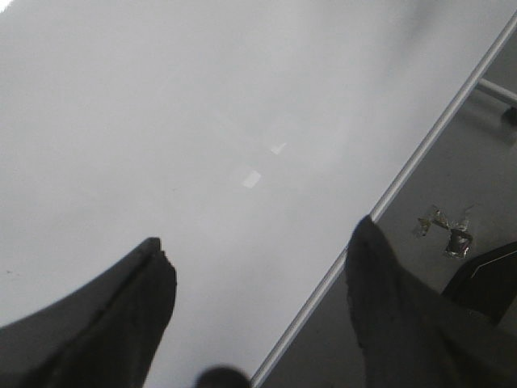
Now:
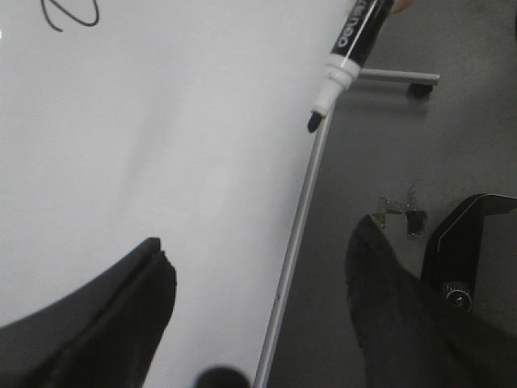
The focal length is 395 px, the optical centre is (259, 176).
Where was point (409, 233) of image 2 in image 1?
[447, 250]
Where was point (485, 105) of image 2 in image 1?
out of view
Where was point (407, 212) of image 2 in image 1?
[453, 230]
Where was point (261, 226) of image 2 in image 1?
[362, 178]
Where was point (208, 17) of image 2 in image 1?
out of view
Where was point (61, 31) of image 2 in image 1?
out of view
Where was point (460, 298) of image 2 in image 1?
hidden
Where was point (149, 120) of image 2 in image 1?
[317, 29]
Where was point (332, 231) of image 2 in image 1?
hidden
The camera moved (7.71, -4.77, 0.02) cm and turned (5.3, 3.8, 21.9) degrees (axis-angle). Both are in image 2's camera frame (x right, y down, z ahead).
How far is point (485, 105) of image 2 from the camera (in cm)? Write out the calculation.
Match in image 1: out of view, so can't triangulate
Depth ≈ 109.4 cm
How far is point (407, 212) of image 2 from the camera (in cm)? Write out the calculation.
Match in image 1: (453, 230)
Lens distortion: small
With the camera's turn undone = (453, 230) rotated by (-5.3, -3.8, -21.9) degrees = (436, 194)
Disparity in x = 436 - 407 = 29 px
Pixels from centre = 436 - 259 = 177 px
Depth = (focal length · move right - pixels from centre · move ahead) / disparity = (395 · 7.71 - 177 · 0.02) / 29 = (3045.45 - 3.54) / 29 = 3041.91 / 29 = 104.9 cm
